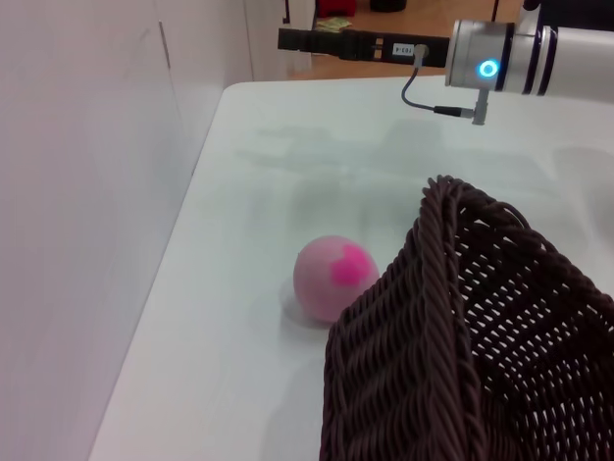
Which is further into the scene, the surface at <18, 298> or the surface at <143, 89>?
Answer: surface at <143, 89>
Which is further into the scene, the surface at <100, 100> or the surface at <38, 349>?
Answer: surface at <100, 100>
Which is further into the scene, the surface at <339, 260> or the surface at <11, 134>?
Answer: surface at <339, 260>
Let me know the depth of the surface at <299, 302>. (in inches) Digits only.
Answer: 17.6
